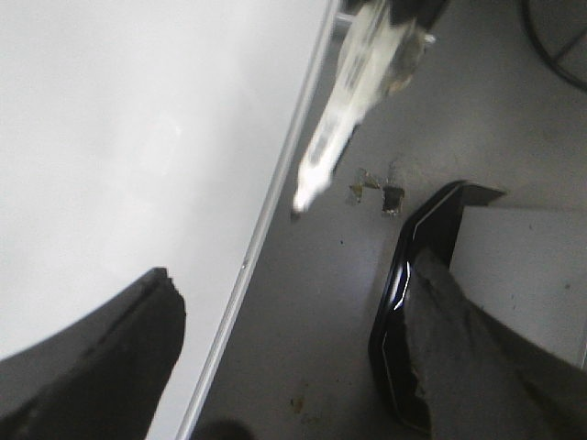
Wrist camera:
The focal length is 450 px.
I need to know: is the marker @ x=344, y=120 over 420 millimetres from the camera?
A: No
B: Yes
A
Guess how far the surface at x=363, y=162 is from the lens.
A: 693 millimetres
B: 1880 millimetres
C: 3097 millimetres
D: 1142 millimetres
D
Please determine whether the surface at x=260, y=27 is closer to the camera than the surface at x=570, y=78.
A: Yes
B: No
A
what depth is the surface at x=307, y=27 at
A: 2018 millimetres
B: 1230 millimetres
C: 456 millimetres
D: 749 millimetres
C
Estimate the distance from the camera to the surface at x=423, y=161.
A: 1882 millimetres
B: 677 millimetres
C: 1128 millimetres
C
